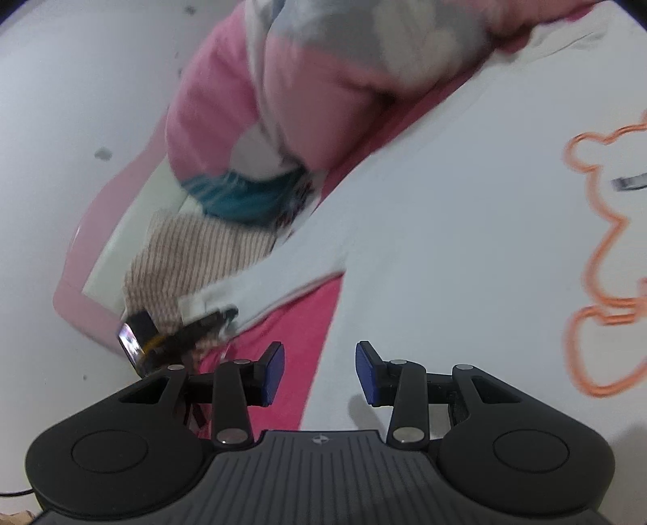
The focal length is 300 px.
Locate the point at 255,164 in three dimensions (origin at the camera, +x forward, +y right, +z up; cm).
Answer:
(43.3, -10.6, 18.2)

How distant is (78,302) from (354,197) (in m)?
1.037

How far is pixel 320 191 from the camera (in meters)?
0.486

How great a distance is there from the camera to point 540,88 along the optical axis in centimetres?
17.8

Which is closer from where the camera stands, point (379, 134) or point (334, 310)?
point (334, 310)

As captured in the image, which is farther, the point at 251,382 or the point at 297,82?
the point at 297,82

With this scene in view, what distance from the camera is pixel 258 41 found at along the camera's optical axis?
269 mm

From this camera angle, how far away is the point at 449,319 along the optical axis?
0.168 metres

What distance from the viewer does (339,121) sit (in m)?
0.354

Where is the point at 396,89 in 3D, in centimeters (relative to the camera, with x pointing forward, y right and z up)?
(30.5, 9.1, 23.8)

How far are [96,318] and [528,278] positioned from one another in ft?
3.808

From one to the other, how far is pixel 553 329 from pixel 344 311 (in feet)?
0.542

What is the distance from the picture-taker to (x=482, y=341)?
0.465 ft

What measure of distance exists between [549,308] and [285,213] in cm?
50.6

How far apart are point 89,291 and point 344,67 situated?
1.053 meters

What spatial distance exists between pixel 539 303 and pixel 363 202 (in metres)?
0.239

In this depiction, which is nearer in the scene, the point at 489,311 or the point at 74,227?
the point at 489,311

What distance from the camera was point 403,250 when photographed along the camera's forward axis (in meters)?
0.234

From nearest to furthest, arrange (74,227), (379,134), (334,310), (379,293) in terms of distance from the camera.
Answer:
(379,293) < (334,310) < (379,134) < (74,227)

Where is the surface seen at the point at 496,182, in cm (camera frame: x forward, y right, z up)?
(18.4, 12.9, 7.2)

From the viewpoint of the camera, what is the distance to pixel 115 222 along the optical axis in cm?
90.8

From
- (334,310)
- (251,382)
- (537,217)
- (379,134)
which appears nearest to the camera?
(251,382)

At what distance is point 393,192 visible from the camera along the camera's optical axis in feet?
0.951
